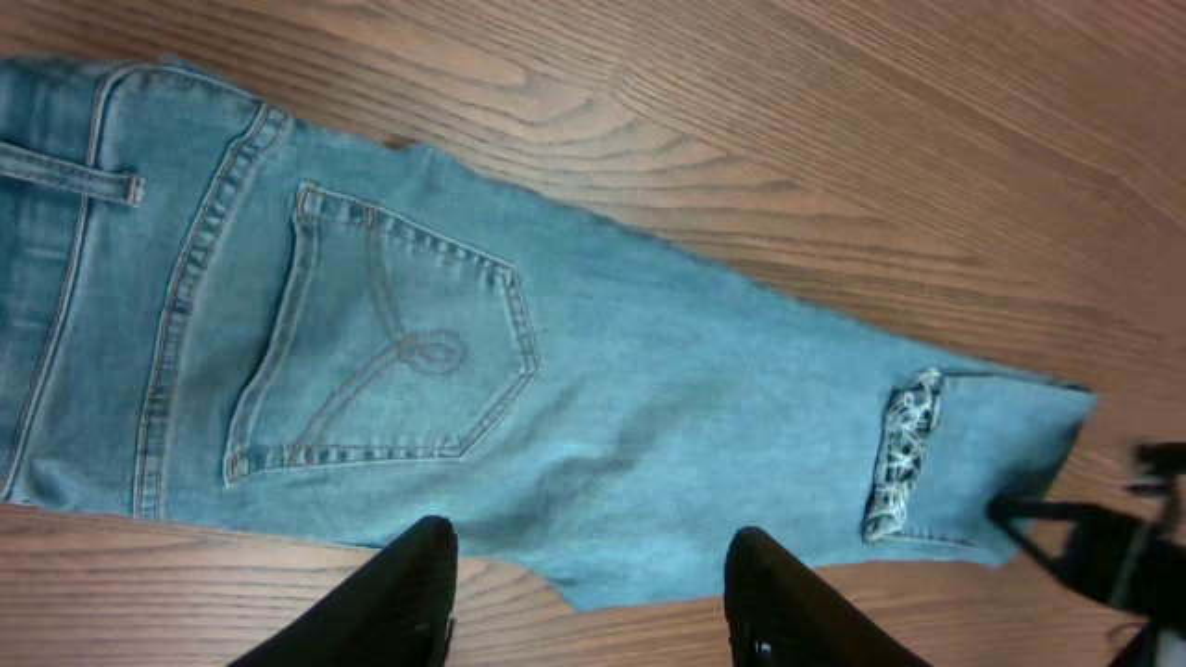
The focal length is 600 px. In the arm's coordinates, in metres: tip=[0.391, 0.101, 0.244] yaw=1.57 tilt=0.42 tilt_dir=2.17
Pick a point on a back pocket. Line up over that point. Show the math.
Back pocket: pixel (397, 369)
Spot straight below the gripper: (435, 301)
Offset right in the image ≈ -0.021 m
Offset up in the image ≈ -0.033 m
Image right, in the arm's axes = (cos(yaw), sin(yaw)) = (cos(1.57), sin(1.57)) = (0.001, 1.000)
Image up, in the arm's axes = (-sin(yaw), cos(yaw)) = (-1.000, 0.001)
Move = offset right · image right + offset up · image up = -0.021 · (0.001, 1.000) + (-0.033) · (-1.000, 0.001) = (0.033, -0.021) m
New position = tip + move = (0.391, 0.101) + (0.033, -0.021) = (0.424, 0.080) m
Length of the move = √(0.033² + (-0.021)²) = 0.039 m
Lined up before the move (within 0.02 m)? 0.039 ≥ 0.02, so no
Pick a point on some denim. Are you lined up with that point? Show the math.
Denim: pixel (340, 343)
Spot straight below the gripper: (435, 301)
Offset right in the image ≈ -0.047 m
Offset up in the image ≈ -0.017 m
Image right, in the arm's axes = (cos(yaw), sin(yaw)) = (cos(1.57), sin(1.57)) = (0.001, 1.000)
Image up, in the arm's axes = (-sin(yaw), cos(yaw)) = (-1.000, 0.001)
Move = offset right · image right + offset up · image up = -0.047 · (0.001, 1.000) + (-0.017) · (-1.000, 0.001) = (0.017, -0.047) m
New position = tip + move = (0.391, 0.101) + (0.017, -0.047) = (0.408, 0.054) m
Length of the move = √(0.017² + (-0.047)²) = 0.050 m
Lined up (within 0.02 m)? 0.050 ≥ 0.02, so no
